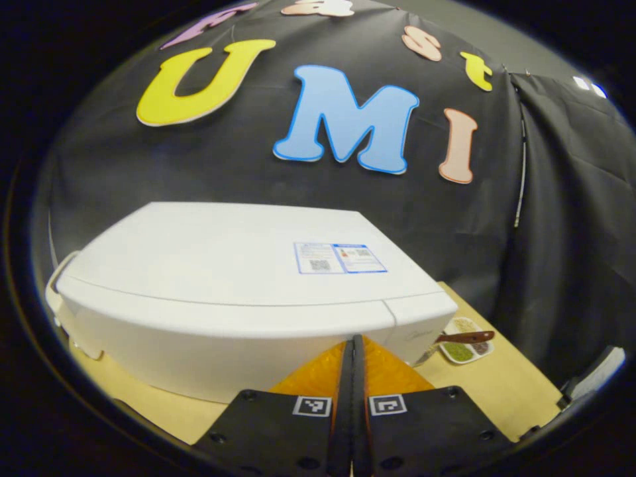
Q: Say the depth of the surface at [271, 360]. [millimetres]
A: About 135 millimetres.
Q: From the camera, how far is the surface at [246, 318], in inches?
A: About 5.1 inches.
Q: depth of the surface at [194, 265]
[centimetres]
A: About 17.1 centimetres.
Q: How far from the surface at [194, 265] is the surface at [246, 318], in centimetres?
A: About 8.4 centimetres.
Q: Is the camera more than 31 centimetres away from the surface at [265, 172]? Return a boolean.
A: True
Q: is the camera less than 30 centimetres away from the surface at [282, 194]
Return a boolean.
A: False
